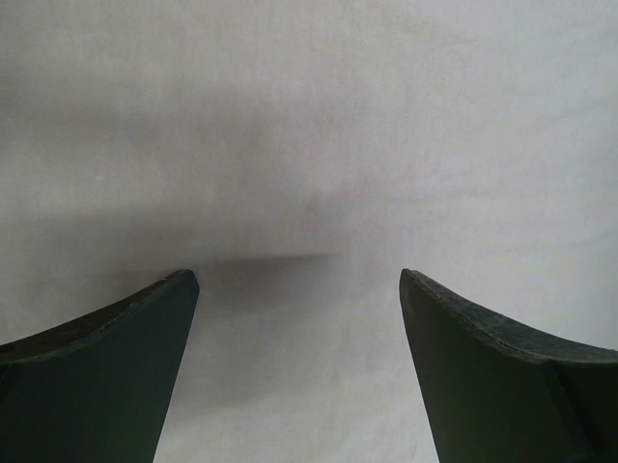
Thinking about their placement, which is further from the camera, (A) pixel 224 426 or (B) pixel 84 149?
(A) pixel 224 426

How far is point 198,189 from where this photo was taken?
14.9cm

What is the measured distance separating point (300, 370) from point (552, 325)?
18.2cm

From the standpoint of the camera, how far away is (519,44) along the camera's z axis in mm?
200

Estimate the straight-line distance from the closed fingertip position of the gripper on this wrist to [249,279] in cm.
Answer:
2.5

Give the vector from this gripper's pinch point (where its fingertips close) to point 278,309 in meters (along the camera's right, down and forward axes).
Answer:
(-0.009, 0.017, 0.022)

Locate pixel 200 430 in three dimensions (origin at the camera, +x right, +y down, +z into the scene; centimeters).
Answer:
(-5.0, 8.7, 16.7)

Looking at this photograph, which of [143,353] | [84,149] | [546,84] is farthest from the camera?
[546,84]

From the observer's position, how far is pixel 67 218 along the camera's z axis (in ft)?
0.44

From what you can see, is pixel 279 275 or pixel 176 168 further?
pixel 279 275

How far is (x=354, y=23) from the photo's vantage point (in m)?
0.16

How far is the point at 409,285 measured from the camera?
0.447ft

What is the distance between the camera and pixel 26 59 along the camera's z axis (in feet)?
0.40

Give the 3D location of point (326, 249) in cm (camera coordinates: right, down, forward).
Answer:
(0.7, 0.6, 17.5)

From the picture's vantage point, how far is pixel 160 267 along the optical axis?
14.8 cm

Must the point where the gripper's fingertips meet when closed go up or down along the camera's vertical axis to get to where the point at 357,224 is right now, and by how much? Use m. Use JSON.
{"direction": "up", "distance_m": 0.022}

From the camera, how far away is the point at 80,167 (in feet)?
0.43

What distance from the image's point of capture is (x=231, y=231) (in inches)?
6.17

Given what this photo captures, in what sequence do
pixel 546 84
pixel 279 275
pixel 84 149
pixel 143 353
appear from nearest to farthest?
pixel 143 353 → pixel 84 149 → pixel 279 275 → pixel 546 84

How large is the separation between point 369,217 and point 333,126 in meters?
0.05

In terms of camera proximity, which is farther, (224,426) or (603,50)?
(603,50)

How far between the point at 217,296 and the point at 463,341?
10.3 centimetres

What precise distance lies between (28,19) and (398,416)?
239 mm

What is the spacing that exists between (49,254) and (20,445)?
86 mm

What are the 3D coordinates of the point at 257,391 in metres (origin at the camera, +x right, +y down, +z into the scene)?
(-0.025, 0.072, 0.175)

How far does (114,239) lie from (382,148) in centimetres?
12.1

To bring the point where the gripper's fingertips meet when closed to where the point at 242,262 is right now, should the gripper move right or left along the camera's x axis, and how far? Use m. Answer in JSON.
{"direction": "left", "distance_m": 0.023}
